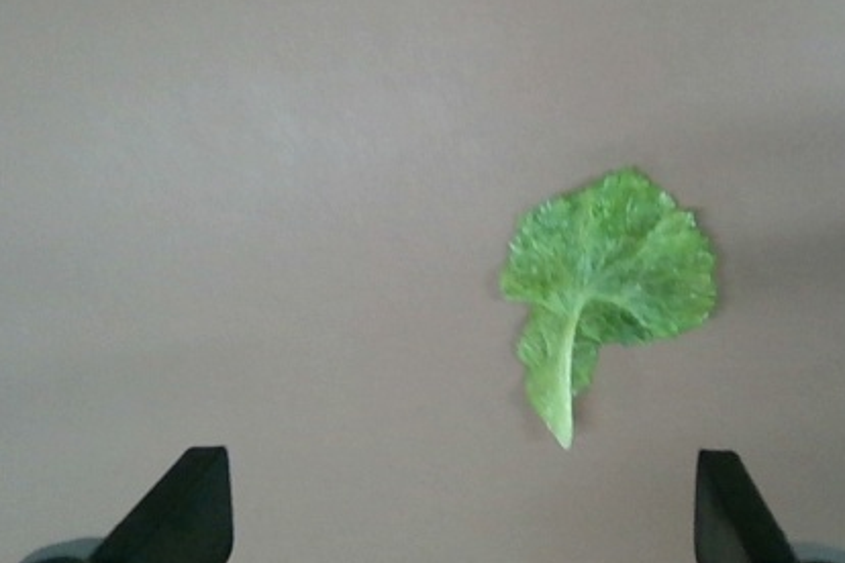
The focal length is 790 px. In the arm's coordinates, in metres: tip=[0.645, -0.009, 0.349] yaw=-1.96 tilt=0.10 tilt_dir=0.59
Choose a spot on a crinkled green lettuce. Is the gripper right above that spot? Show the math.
Crinkled green lettuce: at (607, 280)
Spot straight below the gripper: (540, 275)
Offset right in the image ≈ 0.042 m
Offset up in the image ≈ -0.002 m
Image right, in the arm's axes = (cos(yaw), sin(yaw)) = (cos(-1.96), sin(-1.96)) = (-0.379, -0.925)
Image up, in the arm's axes = (-sin(yaw), cos(yaw)) = (0.925, -0.379)
Move = offset right × image right + offset up × image up = 0.042 × (-0.379, -0.925) + (-0.002) × (0.925, -0.379) = (-0.018, -0.038) m
Target = tip + move = (0.645, -0.009) + (-0.018, -0.038) = (0.627, -0.047) m
Length of the move = √((-0.018)² + (-0.038)²) = 0.042 m
Lined up (within 0.02 m)? 0.042 ≥ 0.02, so no
